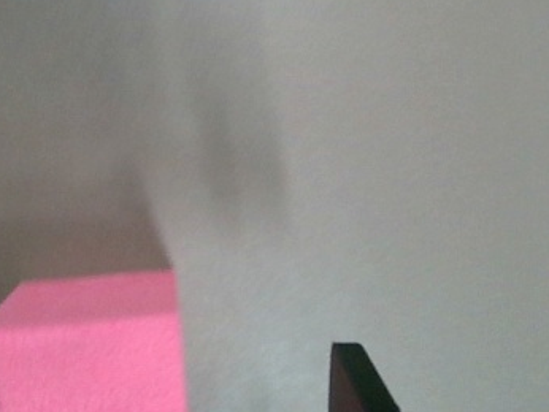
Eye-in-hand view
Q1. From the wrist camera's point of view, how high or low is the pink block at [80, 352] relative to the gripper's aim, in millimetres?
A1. up 6 mm

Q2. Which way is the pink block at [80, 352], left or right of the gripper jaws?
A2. left

